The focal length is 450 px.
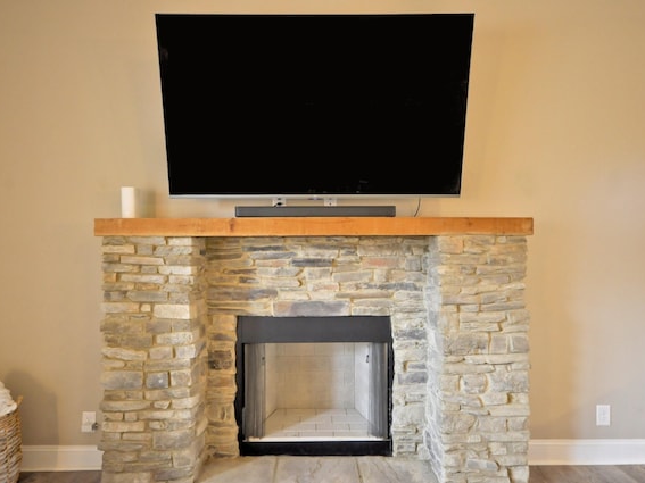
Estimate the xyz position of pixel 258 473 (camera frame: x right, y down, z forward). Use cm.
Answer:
(-33, 118, 227)

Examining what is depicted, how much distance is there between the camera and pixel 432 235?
2.21 metres

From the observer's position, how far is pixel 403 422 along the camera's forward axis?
242 centimetres

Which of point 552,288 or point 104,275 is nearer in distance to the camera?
point 104,275

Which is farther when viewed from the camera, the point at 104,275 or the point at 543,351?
the point at 543,351

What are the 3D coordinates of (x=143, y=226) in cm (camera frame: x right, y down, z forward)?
(-83, -7, 207)

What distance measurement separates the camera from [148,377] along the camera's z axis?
2088 millimetres

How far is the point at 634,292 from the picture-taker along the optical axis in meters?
2.50

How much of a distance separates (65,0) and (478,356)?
2.80m

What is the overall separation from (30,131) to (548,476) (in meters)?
3.31

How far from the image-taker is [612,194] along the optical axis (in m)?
2.47

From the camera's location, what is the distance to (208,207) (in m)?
2.41

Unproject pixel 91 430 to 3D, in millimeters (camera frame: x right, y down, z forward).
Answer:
(-1258, 1029, 2406)

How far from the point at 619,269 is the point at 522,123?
0.97 m

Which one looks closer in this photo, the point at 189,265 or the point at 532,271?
the point at 189,265

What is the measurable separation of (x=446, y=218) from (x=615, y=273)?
45.4 inches

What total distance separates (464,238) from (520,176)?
2.00 ft

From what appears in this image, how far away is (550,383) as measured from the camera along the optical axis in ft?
8.21

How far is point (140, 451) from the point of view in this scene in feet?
6.89

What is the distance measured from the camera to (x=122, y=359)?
2.08m

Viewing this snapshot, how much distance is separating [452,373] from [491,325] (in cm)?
30
